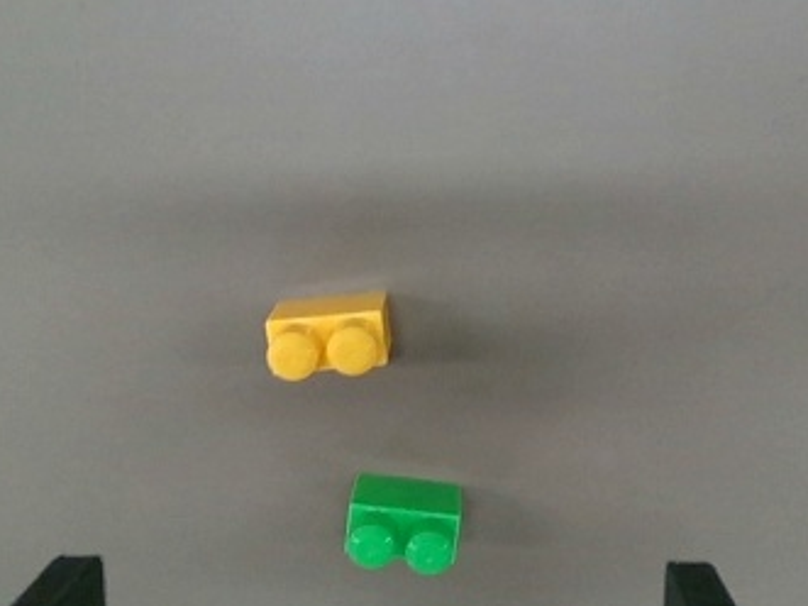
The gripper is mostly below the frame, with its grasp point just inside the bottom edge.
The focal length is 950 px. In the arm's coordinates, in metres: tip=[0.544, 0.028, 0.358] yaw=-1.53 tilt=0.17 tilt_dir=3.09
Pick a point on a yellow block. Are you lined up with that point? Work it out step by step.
Yellow block: pixel (340, 333)
Where the gripper would land: (439, 165)
Error right in the image ≈ -0.052 m
Error up in the image ≈ -0.078 m
Image right, in the arm's axes = (cos(yaw), sin(yaw)) = (cos(-1.53), sin(-1.53)) = (0.041, -0.999)
Image up, in the arm's axes = (-sin(yaw), cos(yaw)) = (0.999, 0.041)
Move = error right * image right + error up * image up = -0.052 * (0.041, -0.999) + (-0.078) * (0.999, 0.041) = (-0.080, 0.049) m
Target = tip + move = (0.544, 0.028) + (-0.080, 0.049) = (0.464, 0.077) m
Length of the move = sqrt((-0.080)^2 + 0.049^2) = 0.094 m
Lined up (within 0.02 m)? 0.094 >= 0.02, so no
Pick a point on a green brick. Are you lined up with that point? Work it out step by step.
Green brick: pixel (406, 519)
Where the gripper would land: (439, 165)
Error right in the image ≈ -0.023 m
Error up in the image ≈ -0.190 m
Image right, in the arm's axes = (cos(yaw), sin(yaw)) = (cos(-1.53), sin(-1.53)) = (0.041, -0.999)
Image up, in the arm's axes = (-sin(yaw), cos(yaw)) = (0.999, 0.041)
Move = error right * image right + error up * image up = -0.023 * (0.041, -0.999) + (-0.190) * (0.999, 0.041) = (-0.191, 0.015) m
Target = tip + move = (0.544, 0.028) + (-0.191, 0.015) = (0.353, 0.043) m
Length of the move = sqrt((-0.191)^2 + 0.015^2) = 0.192 m
Lined up (within 0.02 m)? 0.192 >= 0.02, so no
